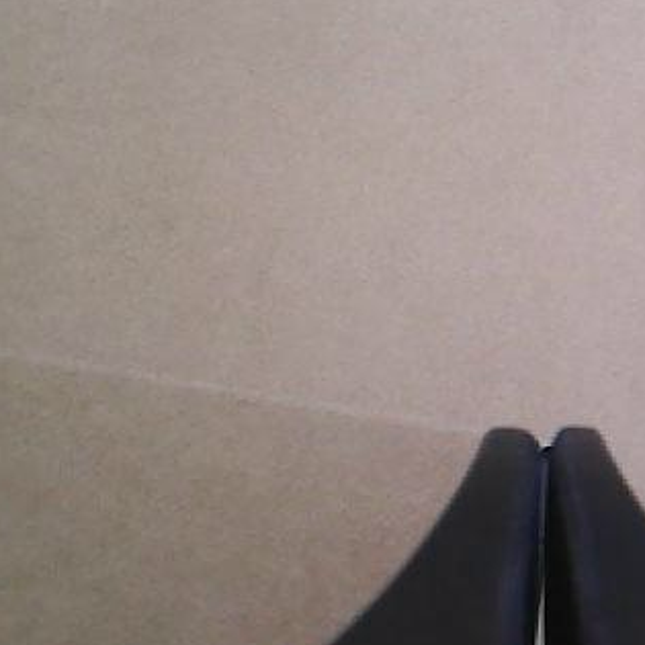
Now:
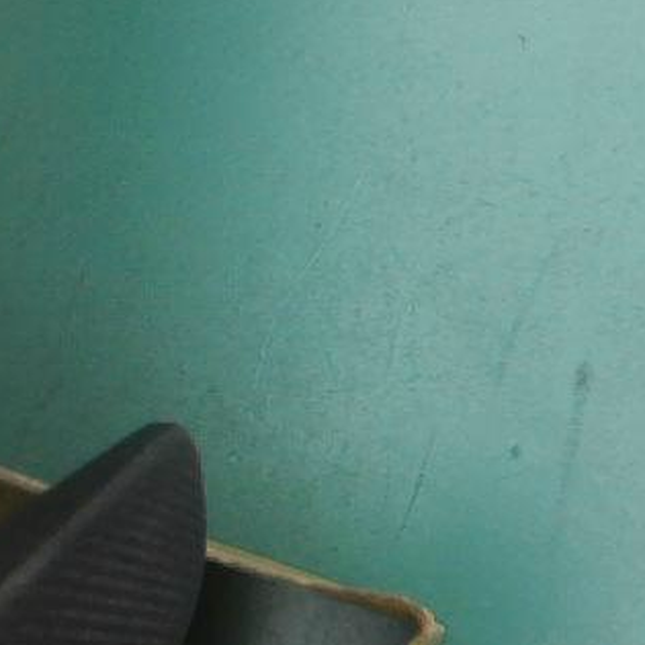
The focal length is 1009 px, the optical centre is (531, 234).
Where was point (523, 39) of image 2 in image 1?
out of view
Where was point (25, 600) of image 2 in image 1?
on the gripper
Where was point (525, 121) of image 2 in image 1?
out of view
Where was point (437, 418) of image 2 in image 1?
out of view
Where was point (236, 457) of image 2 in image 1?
out of view
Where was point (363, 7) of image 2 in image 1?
out of view
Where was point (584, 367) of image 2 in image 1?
out of view
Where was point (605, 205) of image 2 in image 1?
out of view
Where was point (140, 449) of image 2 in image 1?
on the gripper
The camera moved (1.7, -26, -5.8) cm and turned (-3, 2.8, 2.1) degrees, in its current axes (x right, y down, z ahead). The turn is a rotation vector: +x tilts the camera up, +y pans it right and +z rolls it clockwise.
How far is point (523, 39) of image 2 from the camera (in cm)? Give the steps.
Match in image 1: out of view, so can't triangulate
Estimated depth ≈ 42.6 cm
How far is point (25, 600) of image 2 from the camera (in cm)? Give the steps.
Match in image 1: it moves with the camera, so can't triangulate
Estimated depth ≈ 8.3 cm
